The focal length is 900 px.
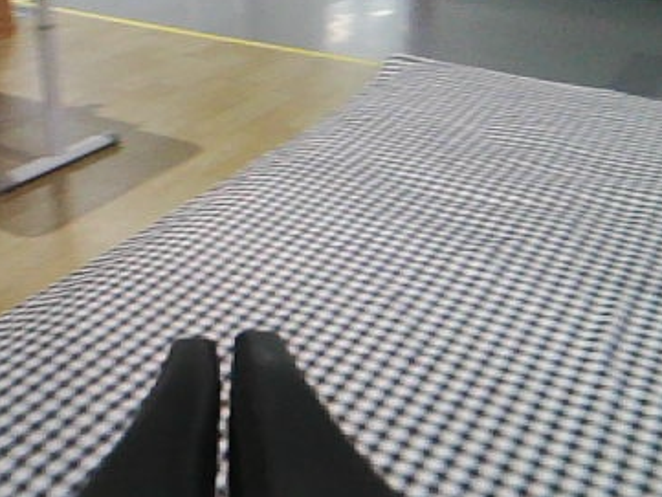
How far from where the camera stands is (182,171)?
2.615 metres

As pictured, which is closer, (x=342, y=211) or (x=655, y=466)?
(x=655, y=466)

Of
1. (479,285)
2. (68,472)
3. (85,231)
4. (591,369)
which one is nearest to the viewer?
(68,472)

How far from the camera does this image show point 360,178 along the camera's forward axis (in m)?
1.328

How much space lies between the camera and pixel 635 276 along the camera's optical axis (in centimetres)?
107.5

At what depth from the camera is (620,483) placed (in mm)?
781

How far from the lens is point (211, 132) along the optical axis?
2897 millimetres

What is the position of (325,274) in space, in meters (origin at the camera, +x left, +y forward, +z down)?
(0.007, 1.078, 0.030)

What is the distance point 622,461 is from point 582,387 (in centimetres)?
9.9

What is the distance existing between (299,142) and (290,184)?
0.166 metres

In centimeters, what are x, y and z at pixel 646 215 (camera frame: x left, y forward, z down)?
(-40.1, 123.3, -4.5)

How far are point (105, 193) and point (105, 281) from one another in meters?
1.453

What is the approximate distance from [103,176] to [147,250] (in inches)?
59.11

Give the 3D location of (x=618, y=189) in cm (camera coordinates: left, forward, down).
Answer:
(-39.1, 130.7, -8.3)

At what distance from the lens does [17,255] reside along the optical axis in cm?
212.2

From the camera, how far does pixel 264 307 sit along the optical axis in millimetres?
1007

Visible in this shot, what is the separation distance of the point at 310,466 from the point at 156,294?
0.964m

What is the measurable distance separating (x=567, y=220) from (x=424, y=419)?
46.5 cm

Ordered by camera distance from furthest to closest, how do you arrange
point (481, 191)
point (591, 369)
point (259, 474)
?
point (481, 191)
point (591, 369)
point (259, 474)

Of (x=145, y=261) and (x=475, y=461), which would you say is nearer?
(x=475, y=461)

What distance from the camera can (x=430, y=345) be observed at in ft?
3.097

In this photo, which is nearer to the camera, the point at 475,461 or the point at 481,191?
the point at 475,461

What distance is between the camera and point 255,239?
1.157 m
